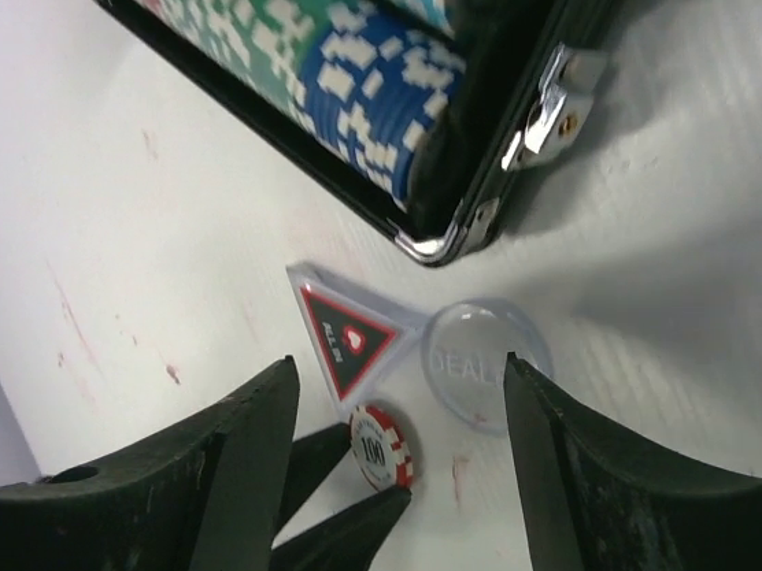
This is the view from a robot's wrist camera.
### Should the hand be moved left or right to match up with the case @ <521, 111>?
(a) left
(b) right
b

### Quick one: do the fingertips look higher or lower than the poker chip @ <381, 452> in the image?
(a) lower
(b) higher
b

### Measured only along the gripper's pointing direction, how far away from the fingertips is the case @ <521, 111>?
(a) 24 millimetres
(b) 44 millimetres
a

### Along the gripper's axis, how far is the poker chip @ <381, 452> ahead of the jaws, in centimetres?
1.5 centimetres.

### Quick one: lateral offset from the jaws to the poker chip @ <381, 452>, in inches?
Left by 0.4 inches.

